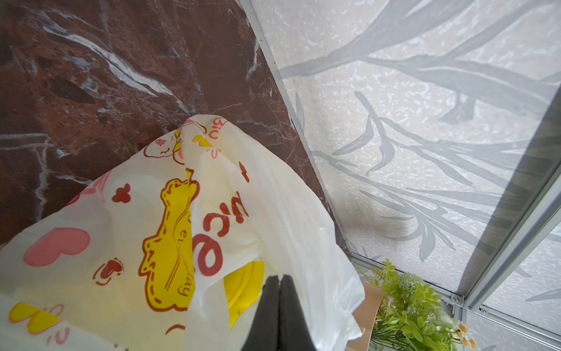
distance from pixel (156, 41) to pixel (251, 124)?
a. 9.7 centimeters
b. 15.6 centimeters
b
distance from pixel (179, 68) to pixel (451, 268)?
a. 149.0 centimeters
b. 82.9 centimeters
b
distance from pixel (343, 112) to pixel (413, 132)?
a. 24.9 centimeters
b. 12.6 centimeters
b
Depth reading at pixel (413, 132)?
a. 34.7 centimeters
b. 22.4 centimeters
a
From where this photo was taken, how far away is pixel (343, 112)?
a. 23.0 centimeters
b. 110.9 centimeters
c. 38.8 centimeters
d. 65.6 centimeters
c
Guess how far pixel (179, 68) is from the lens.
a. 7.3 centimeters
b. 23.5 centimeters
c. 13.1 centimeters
b
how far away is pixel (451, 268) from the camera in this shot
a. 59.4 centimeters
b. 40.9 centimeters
a
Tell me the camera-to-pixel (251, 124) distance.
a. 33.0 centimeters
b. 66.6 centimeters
a
